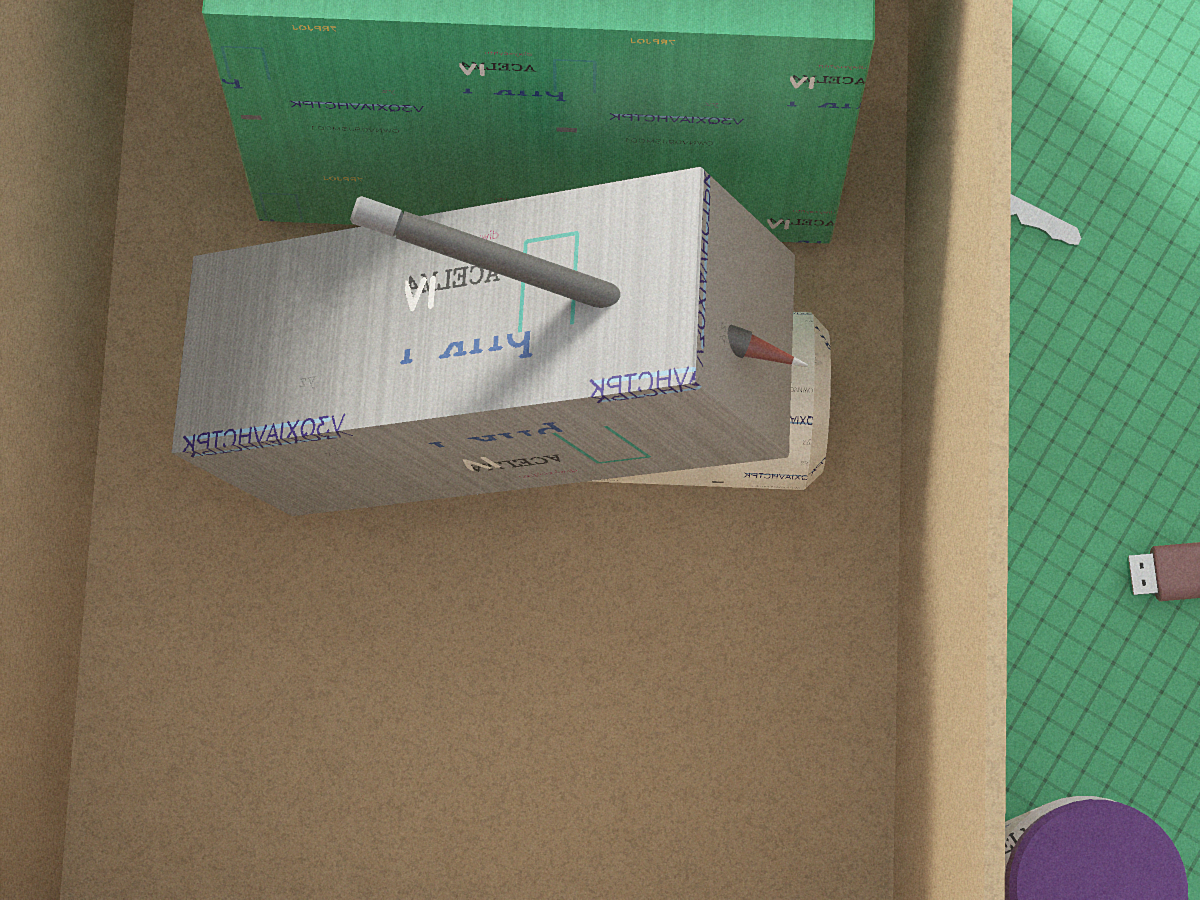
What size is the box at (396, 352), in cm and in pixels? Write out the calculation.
Real size ~ 20.2 cm
Edge pixels: (180, 378), (792, 306)
Size in pixels = sqrt((792 - 180)**2 + (378 - 306)**2) = 616 px
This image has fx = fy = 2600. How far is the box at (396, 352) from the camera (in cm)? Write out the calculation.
Distance from the camera = focal length * real size / size in pixels = 2600 * 20.2 / 616 = 85.3 cm
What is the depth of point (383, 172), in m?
0.905
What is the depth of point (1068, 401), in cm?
94.4
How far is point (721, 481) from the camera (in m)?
0.899
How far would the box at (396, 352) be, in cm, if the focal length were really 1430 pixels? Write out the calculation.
Distance from the camera = focal length * real size / size in pixels = 1430 * 20.2 / 616 = 46.9 cm
